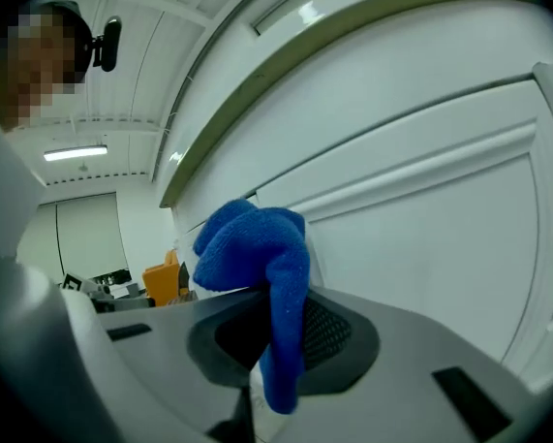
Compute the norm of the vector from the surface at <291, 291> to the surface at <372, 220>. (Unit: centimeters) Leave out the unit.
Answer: 7.6
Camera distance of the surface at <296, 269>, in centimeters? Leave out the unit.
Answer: 8.1
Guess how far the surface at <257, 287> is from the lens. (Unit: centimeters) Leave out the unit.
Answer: 9.0
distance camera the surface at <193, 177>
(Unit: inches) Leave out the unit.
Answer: 9.9
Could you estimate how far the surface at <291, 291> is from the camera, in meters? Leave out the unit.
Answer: 0.080
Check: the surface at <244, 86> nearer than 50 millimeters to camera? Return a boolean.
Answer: False
